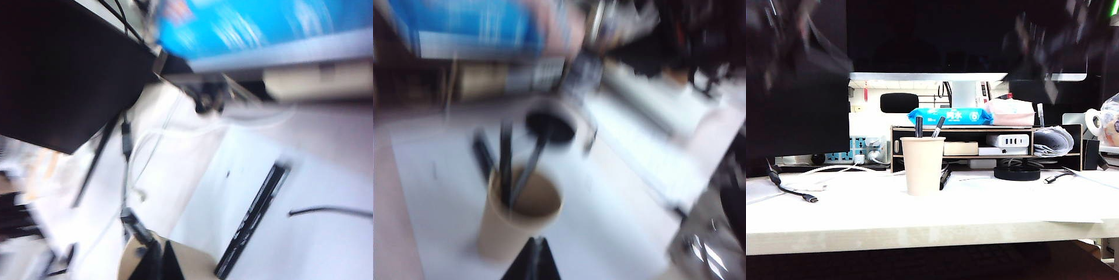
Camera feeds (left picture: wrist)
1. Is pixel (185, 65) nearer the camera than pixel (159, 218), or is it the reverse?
pixel (185, 65)
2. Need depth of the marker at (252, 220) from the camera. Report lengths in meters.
0.292
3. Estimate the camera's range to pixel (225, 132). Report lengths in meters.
0.385
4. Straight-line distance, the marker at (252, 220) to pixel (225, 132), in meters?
0.134
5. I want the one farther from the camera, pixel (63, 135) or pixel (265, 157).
pixel (63, 135)
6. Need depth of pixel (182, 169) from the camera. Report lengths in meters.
0.426
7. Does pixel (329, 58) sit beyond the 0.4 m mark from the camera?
No.
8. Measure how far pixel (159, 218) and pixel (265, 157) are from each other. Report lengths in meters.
0.198
